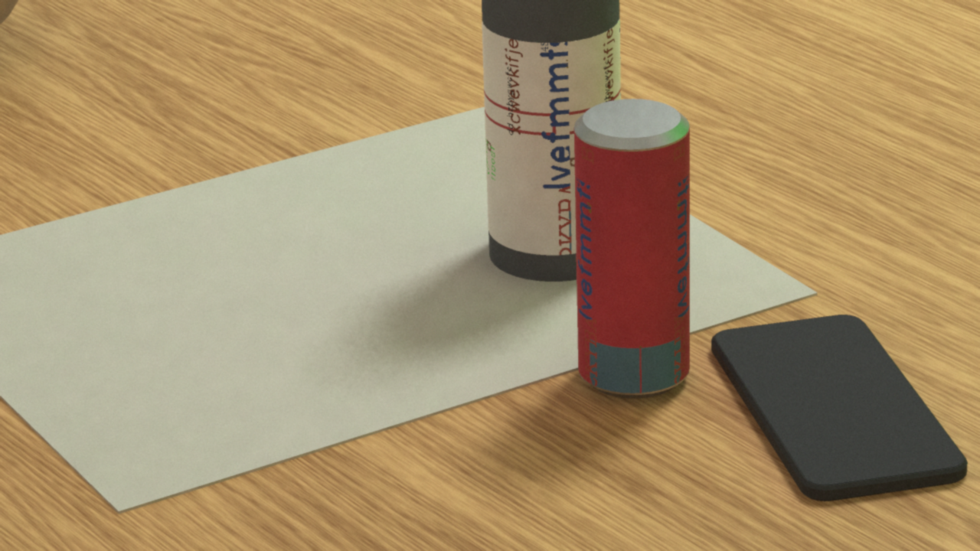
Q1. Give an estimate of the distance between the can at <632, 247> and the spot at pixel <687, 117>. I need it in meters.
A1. Straight line: 0.4 m.

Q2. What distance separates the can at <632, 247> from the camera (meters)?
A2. Roughly 1.5 m from the viewpoint.

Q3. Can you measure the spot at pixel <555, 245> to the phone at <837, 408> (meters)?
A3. The distance is about 0.2 m.

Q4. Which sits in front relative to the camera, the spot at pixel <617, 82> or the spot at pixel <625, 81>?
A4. That would be the spot at pixel <617, 82>.

